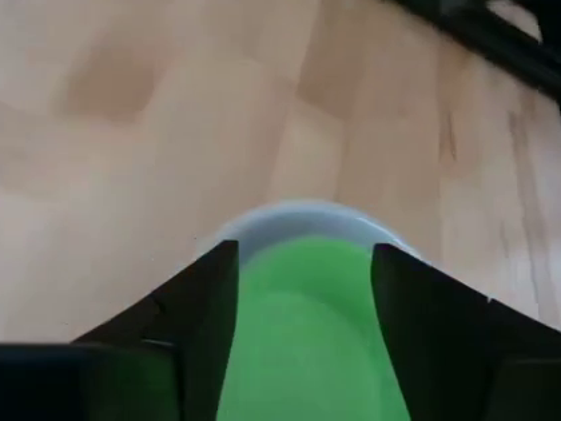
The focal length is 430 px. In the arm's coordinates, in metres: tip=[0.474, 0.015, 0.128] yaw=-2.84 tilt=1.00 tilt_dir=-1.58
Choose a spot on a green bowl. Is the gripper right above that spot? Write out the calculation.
Green bowl: at (301, 321)
Where the gripper would land: (172, 359)
Offset right in the image ~ 0.063 m
Offset up in the image ~ 0.022 m
Image right, in the arm's axes = (cos(yaw), sin(yaw)) = (cos(-2.84), sin(-2.84)) = (-0.955, -0.297)
Image up, in the arm's axes = (-sin(yaw), cos(yaw)) = (0.297, -0.955)
Move = offset right * image right + offset up * image up = 0.063 * (-0.955, -0.297) + 0.022 * (0.297, -0.955) = (-0.054, -0.040) m
New position = tip + move = (0.474, 0.015) + (-0.054, -0.040) = (0.420, -0.025) m
Distance to move = sqrt((-0.054)**2 + (-0.040)**2) = 0.067 m
Lined up (within 0.02 m)? 0.067 >= 0.02, so no
